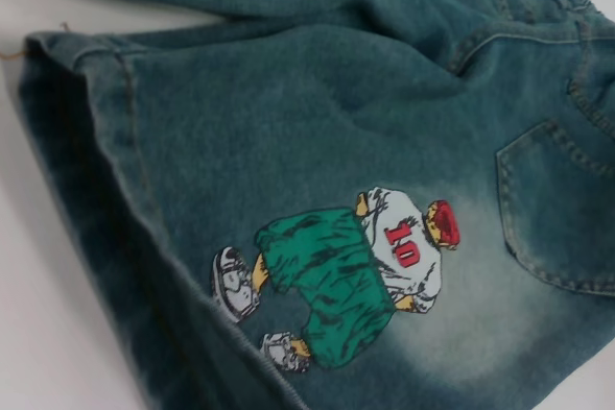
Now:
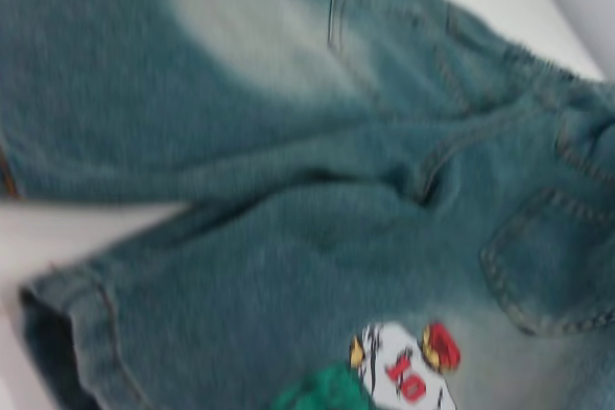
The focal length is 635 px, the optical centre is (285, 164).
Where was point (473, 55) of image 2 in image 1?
out of view
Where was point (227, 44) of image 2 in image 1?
out of view
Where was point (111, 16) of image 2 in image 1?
out of view
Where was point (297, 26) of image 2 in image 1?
out of view
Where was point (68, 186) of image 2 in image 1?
out of view
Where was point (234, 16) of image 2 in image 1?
out of view
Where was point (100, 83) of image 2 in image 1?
out of view
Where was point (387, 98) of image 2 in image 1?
out of view
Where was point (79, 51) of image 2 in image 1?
out of view
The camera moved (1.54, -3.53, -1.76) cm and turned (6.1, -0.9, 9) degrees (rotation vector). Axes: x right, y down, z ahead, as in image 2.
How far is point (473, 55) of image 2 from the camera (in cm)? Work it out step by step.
Same point in image 1: out of view, so can't triangulate
Depth by eye ≈ 52.1 cm
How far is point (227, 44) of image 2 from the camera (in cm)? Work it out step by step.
Same point in image 1: out of view, so can't triangulate
Depth by eye ≈ 33.4 cm
